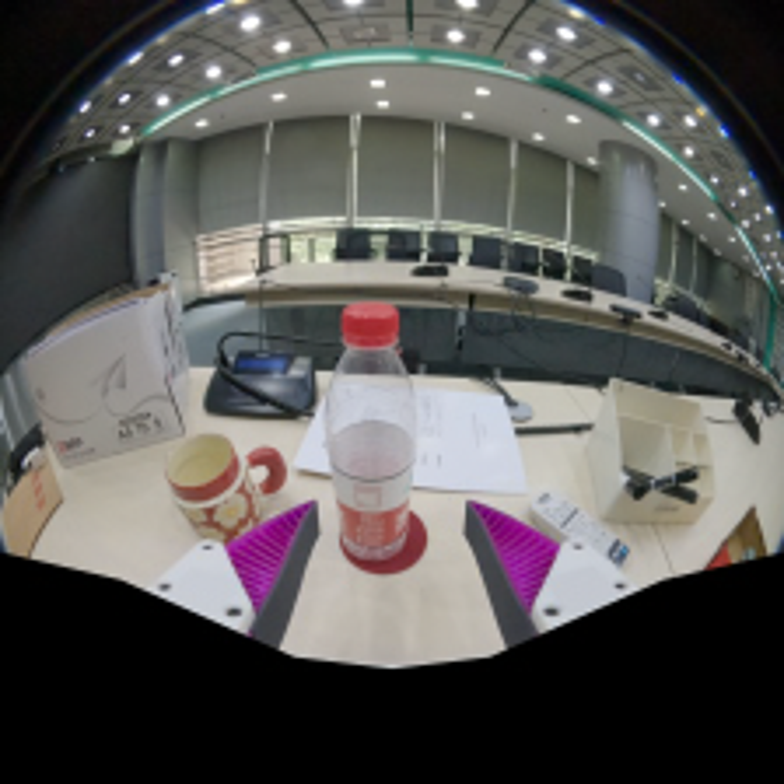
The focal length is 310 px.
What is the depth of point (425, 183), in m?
3.89
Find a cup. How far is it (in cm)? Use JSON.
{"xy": [215, 488], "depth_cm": 22.3}
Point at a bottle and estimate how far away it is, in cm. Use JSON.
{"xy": [372, 407], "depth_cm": 16.9}
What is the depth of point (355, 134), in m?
3.34
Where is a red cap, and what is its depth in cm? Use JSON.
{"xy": [365, 323], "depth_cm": 15.6}
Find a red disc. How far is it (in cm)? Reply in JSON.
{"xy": [414, 544], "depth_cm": 27.9}
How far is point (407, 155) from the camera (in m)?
3.62
